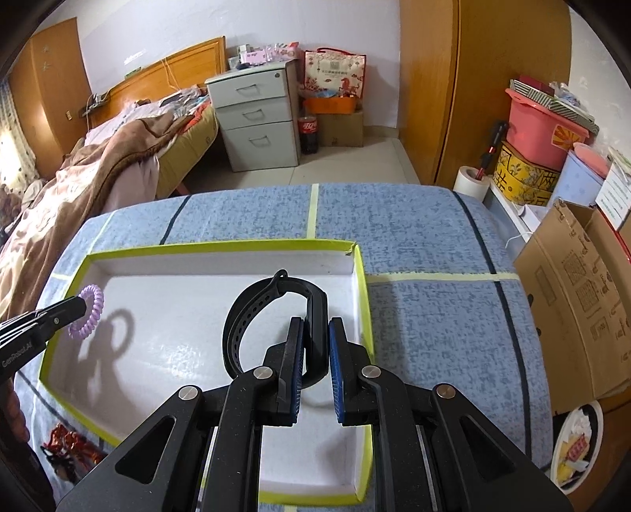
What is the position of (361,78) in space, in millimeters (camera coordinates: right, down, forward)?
(253, -987, 1065)

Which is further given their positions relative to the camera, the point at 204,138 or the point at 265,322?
the point at 204,138

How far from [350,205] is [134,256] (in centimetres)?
20.5

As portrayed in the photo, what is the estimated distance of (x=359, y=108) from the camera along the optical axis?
1256 mm

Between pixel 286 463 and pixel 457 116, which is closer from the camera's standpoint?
pixel 286 463

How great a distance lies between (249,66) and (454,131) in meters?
1.04

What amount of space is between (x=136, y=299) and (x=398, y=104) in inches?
64.87

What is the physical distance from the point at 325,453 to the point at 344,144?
1.49 meters

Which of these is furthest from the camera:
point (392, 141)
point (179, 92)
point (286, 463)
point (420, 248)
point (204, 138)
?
point (392, 141)

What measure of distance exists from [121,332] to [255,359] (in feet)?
0.42

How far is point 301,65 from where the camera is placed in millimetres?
1048

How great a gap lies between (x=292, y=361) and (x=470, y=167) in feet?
3.23

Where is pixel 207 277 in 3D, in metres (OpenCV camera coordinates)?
(-0.085, 0.016, 0.180)

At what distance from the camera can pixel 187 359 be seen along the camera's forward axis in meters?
0.14

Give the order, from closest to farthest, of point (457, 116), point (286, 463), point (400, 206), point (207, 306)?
point (286, 463), point (207, 306), point (400, 206), point (457, 116)

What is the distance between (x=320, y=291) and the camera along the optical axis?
0.13 meters

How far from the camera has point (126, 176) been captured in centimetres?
54.8

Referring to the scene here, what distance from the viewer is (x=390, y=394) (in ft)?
0.20

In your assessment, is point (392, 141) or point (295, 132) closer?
point (295, 132)

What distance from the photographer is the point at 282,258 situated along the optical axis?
0.17 m

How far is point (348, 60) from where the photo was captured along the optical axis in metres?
0.99

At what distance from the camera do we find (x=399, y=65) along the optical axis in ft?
3.50

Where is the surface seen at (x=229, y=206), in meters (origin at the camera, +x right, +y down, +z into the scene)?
(-0.087, -0.050, 0.233)
